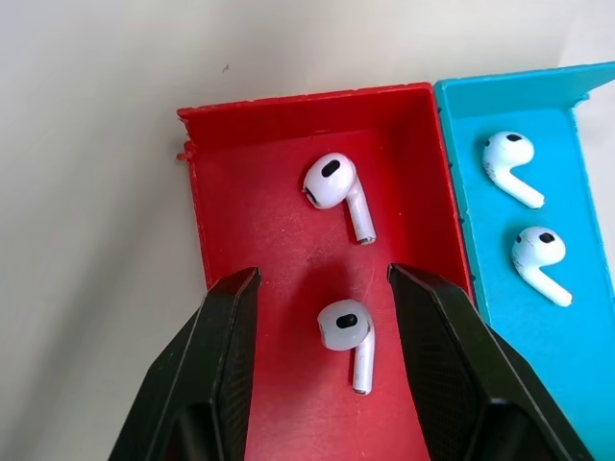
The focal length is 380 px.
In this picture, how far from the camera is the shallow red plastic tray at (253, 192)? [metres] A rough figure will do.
I'd say 0.14 metres.
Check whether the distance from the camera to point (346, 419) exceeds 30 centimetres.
No.
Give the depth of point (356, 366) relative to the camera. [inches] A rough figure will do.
5 inches from the camera.
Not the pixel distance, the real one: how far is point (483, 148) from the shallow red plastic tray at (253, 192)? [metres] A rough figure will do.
I'd say 0.09 metres.
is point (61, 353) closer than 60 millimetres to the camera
No.
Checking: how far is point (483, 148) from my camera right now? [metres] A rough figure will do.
Looks like 0.15 metres.
